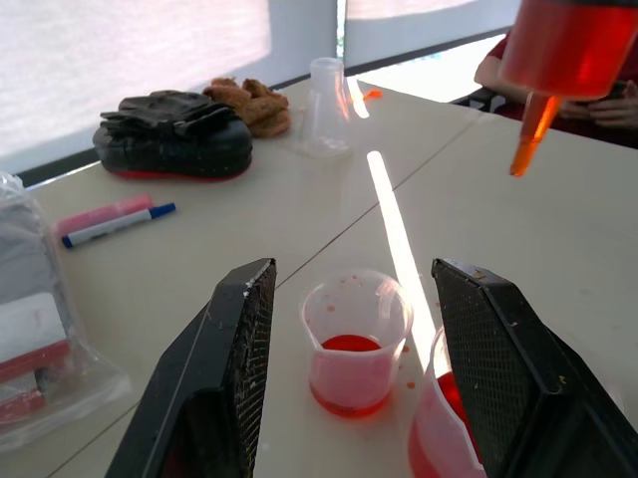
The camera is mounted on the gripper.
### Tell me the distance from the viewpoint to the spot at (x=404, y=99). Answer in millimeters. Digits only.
823

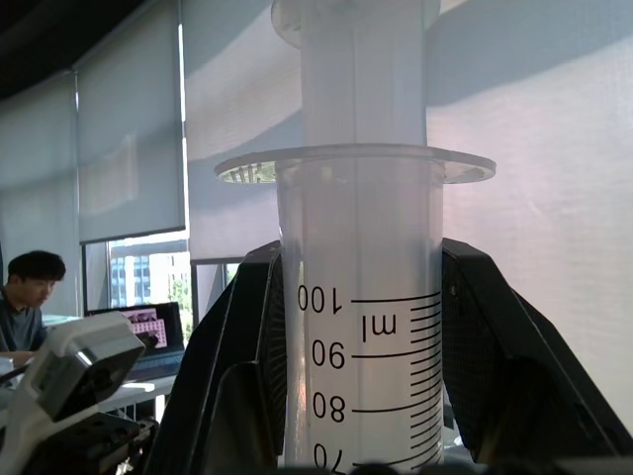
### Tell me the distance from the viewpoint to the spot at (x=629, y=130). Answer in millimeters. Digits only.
654

